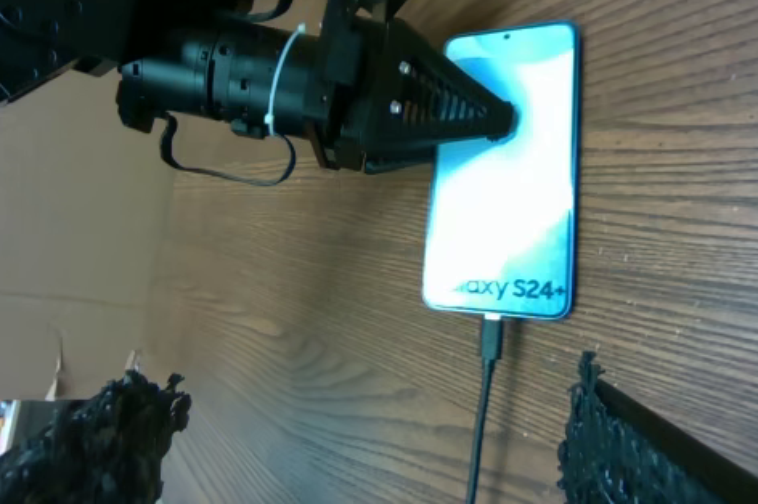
Prompt: right of the claw: the phone?
Response: yes

